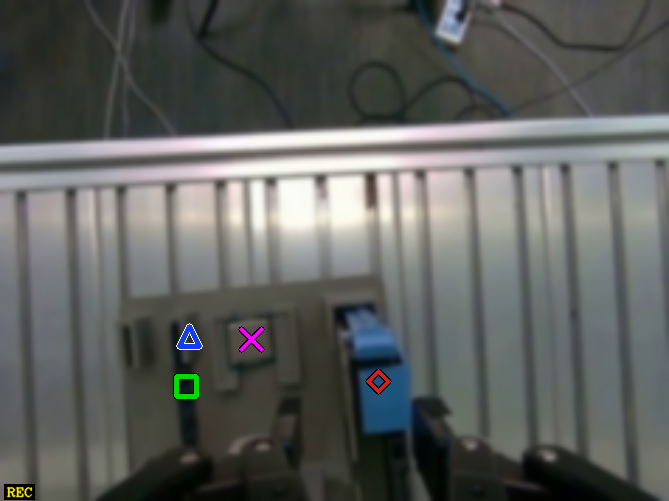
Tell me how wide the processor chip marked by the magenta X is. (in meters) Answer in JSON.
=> {"answer_m": 0.032}
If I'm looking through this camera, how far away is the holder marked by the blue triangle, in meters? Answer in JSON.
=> {"answer_m": 0.302}
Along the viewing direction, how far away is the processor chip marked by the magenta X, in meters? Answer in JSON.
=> {"answer_m": 0.311}
